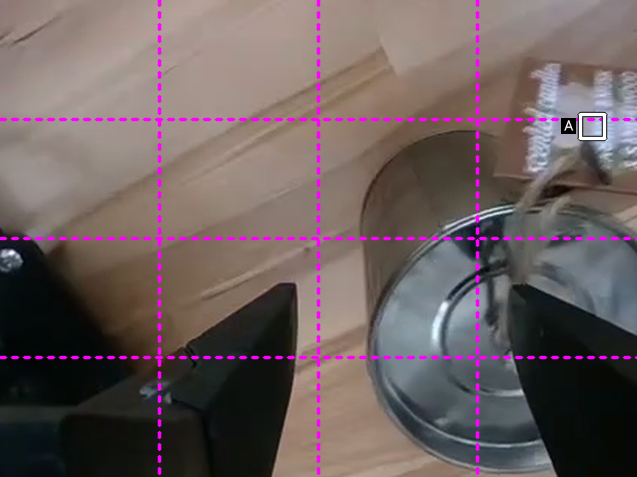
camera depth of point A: 0.120 metres
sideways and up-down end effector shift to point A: 0.047 metres to the right, 0.036 metres up
